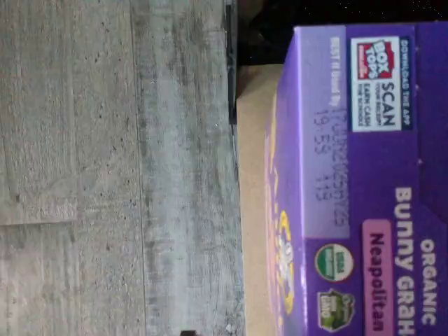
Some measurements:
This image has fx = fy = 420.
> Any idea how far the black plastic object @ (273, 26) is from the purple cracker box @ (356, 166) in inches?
6.7 in.
